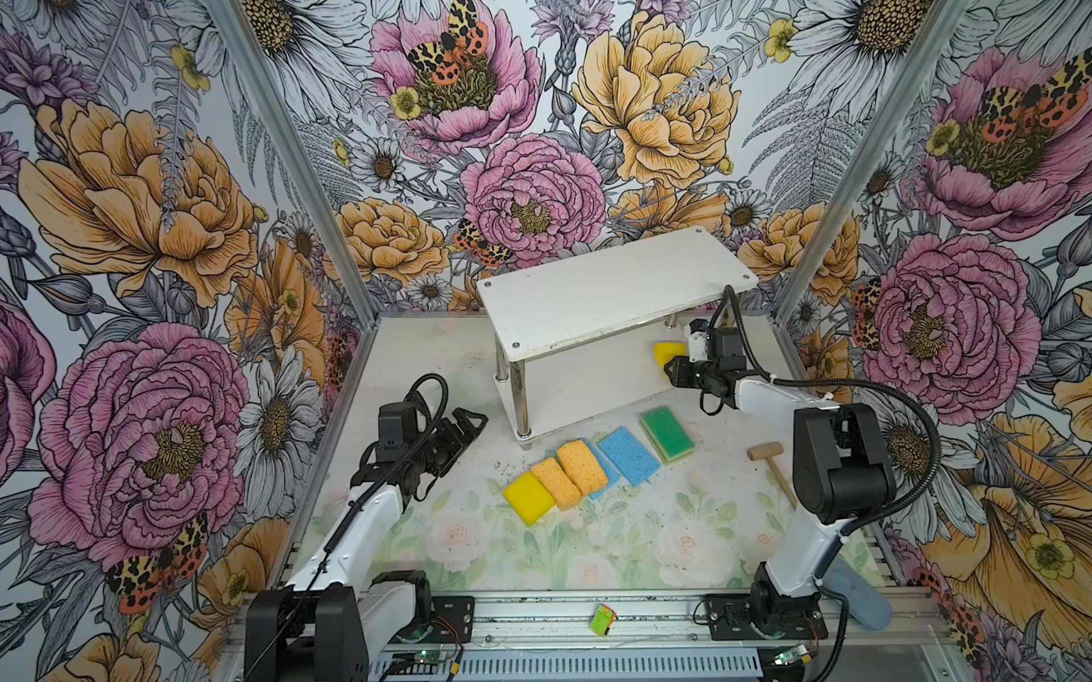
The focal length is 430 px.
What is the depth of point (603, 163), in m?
0.96
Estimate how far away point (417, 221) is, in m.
1.06
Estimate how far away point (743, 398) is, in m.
0.71
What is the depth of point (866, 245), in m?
0.95
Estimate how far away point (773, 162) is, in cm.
95.8
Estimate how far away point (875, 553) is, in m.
0.84
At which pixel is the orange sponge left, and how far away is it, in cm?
(564, 495), 87.2 cm
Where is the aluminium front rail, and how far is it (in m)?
(884, 615), 0.743 m
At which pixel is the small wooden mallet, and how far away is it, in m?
(761, 451), 0.953 m
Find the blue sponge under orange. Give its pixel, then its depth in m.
(611, 470), 0.922 m
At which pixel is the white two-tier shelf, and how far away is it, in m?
(578, 340), 0.726 m
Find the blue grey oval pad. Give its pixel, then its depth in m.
(867, 604), 0.746 m
